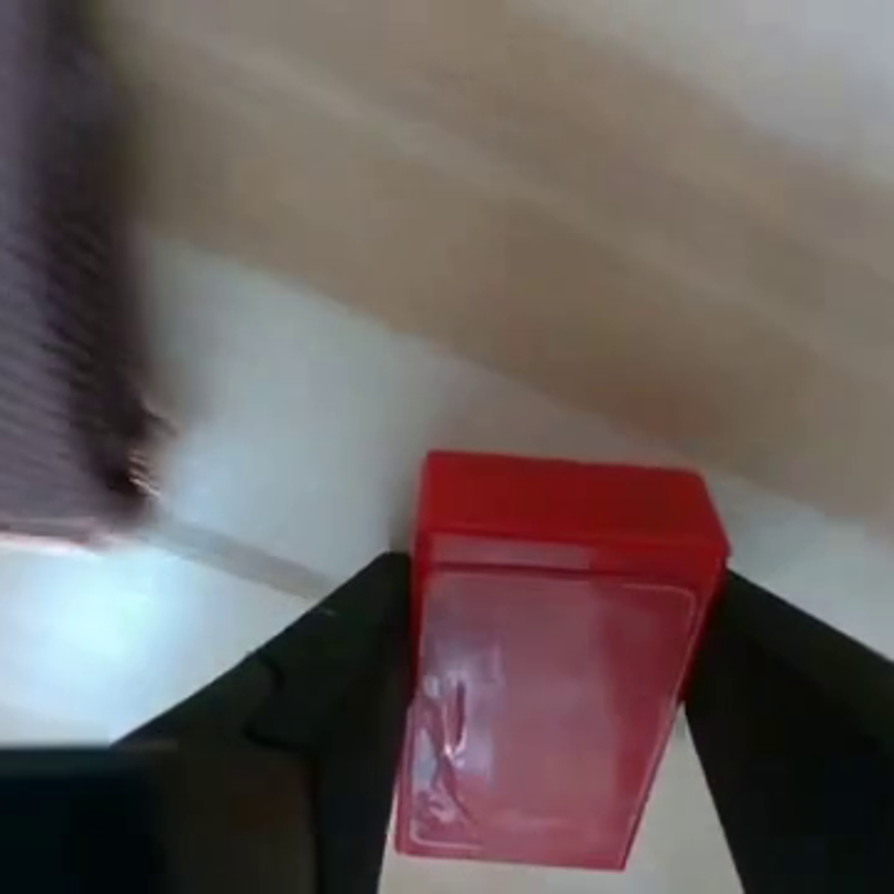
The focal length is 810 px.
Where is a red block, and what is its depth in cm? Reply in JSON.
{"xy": [569, 550], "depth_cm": 8.2}
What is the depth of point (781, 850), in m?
0.08
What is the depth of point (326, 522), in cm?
10.9
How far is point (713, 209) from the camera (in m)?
0.08
